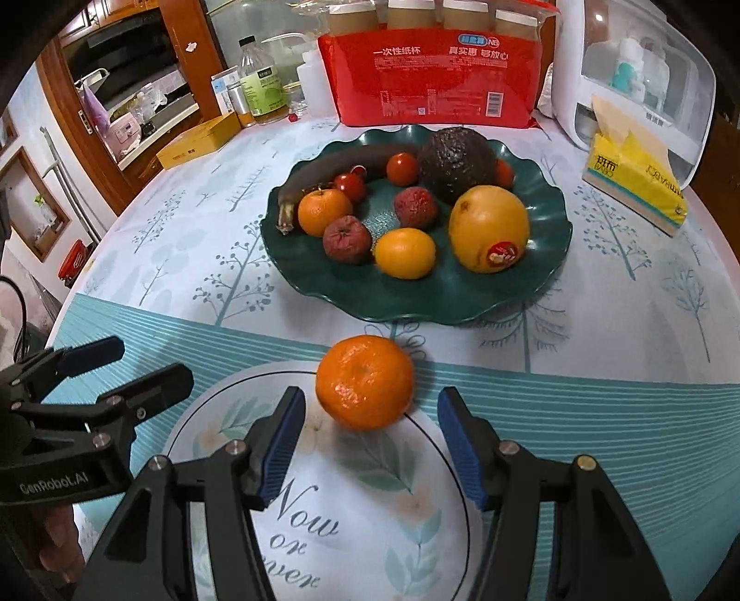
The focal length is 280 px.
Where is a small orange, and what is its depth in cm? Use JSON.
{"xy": [363, 376], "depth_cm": 11.6}
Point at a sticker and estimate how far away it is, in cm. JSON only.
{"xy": [502, 253], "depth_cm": 14.4}
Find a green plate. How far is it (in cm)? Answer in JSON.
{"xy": [453, 295], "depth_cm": 15.7}
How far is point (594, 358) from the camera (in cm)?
13.3
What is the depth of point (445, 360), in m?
0.150
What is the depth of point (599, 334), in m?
0.140
